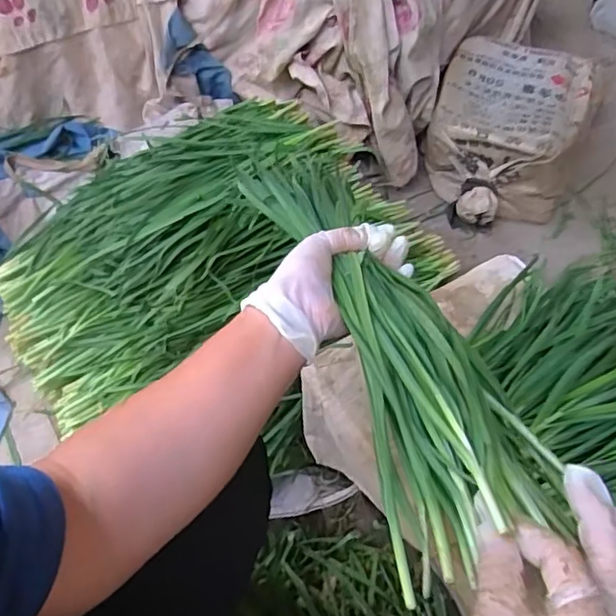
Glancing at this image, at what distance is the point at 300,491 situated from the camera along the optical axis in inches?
31.48

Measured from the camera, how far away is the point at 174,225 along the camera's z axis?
0.906m

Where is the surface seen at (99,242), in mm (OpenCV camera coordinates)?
(-339, -107, 958)

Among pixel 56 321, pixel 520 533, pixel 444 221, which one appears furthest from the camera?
pixel 444 221

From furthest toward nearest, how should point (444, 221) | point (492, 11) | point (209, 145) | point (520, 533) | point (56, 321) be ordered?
point (492, 11) > point (444, 221) > point (209, 145) > point (56, 321) > point (520, 533)

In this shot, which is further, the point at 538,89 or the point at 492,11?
the point at 492,11

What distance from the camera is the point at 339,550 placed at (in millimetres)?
786

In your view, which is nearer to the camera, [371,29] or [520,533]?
[520,533]

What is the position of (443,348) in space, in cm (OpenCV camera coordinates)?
(8.8, 2.6, 38.2)

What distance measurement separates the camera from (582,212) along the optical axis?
1277mm

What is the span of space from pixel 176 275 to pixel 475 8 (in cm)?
97.2

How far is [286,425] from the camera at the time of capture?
780mm

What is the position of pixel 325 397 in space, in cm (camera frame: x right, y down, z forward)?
(2.0, 10.2, 67.7)

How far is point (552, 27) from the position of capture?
78.46 inches

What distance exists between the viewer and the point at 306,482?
807 mm

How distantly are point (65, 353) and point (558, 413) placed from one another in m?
0.638

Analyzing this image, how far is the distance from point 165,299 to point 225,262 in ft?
0.334

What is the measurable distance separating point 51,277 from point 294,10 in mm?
644

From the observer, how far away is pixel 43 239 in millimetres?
1007

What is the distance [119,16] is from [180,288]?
690 millimetres

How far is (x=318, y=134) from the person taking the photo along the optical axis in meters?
1.009

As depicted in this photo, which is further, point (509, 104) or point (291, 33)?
point (509, 104)

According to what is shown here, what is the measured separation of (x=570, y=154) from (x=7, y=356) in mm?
1293
